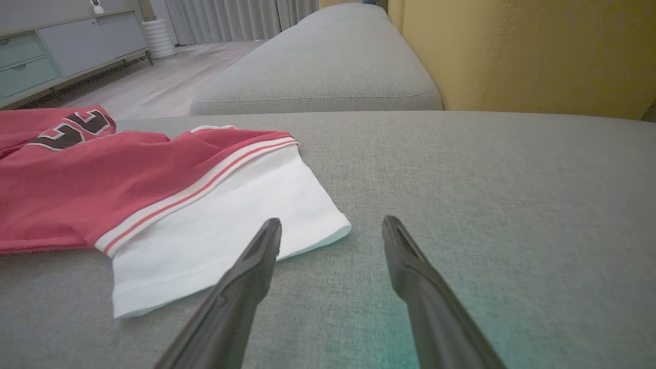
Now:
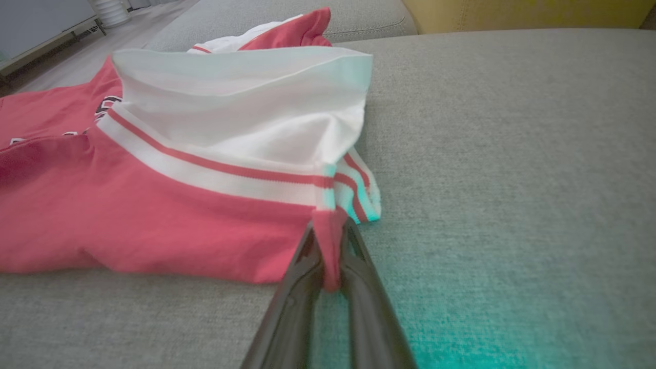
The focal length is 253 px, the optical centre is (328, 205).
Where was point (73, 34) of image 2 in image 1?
[123, 61]
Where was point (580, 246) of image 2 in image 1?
[582, 314]
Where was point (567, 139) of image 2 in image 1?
[573, 224]
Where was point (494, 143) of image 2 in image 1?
[514, 222]
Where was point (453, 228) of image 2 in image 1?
[483, 290]
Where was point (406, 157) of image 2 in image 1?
[443, 226]
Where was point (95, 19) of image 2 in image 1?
[145, 51]
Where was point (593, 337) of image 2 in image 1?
out of view
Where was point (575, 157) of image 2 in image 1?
[579, 240]
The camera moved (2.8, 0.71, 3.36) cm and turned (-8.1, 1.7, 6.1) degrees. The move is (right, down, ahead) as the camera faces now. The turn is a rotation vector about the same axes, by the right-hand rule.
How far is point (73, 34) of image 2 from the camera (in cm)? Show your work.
In image 1: (123, 61)
Lens distortion: too large to triangulate
Estimated depth: about 201.8 cm
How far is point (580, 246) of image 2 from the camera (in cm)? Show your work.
In image 1: (582, 314)
Lens distortion: too large to triangulate
Estimated depth: about 8.9 cm
